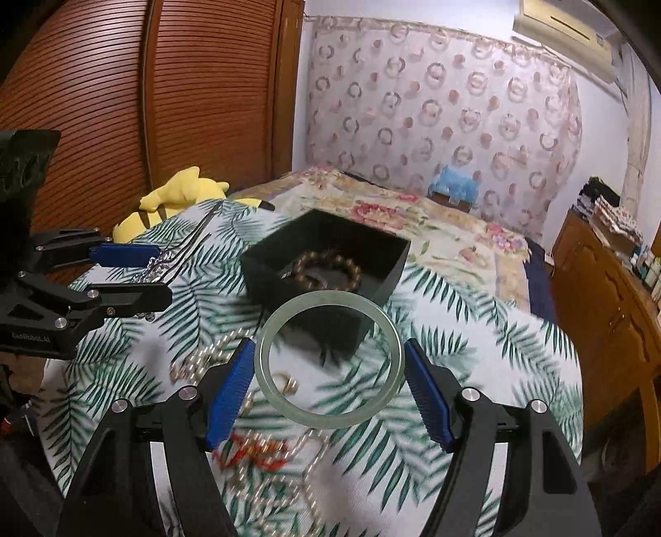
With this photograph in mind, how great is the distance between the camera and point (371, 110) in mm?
1722

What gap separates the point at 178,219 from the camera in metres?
0.394

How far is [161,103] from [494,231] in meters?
1.633

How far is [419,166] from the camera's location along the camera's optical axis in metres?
1.817

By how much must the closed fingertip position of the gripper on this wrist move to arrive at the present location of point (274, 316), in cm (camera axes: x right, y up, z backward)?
(-2.9, 1.8, 0.3)

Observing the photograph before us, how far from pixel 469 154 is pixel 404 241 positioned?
1.873 meters

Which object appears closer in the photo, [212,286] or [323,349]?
[323,349]

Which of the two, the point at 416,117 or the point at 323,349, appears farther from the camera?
the point at 416,117

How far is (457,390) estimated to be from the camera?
0.075m

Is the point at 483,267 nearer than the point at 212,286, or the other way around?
the point at 212,286

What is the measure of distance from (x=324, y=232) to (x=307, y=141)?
221.9 cm

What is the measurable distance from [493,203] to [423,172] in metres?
0.625

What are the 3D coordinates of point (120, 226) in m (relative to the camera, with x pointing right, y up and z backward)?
(-0.583, 0.144, -0.522)

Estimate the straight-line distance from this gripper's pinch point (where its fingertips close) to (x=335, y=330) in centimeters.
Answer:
7.9

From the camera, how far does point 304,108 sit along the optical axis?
196.0cm

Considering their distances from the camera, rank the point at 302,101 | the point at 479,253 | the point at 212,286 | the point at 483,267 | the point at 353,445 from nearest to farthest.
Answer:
1. the point at 353,445
2. the point at 212,286
3. the point at 483,267
4. the point at 479,253
5. the point at 302,101

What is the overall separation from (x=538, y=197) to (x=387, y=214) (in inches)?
54.53

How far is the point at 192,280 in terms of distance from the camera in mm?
279

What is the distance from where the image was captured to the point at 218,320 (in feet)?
0.782

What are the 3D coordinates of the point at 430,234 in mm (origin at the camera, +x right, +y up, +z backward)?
(438, 194, -1036)

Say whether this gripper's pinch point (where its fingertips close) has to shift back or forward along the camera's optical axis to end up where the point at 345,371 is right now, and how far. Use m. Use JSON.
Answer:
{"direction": "forward", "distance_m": 0.078}

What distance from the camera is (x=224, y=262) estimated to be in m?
0.311

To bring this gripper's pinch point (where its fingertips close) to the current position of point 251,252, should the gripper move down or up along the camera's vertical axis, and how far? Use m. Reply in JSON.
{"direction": "up", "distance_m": 0.062}

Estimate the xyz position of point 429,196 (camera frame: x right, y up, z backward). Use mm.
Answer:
(752, 622, -1744)

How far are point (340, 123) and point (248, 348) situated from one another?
7.426ft

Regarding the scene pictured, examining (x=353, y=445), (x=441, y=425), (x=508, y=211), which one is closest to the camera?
(x=441, y=425)

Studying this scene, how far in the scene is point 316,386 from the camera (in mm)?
195
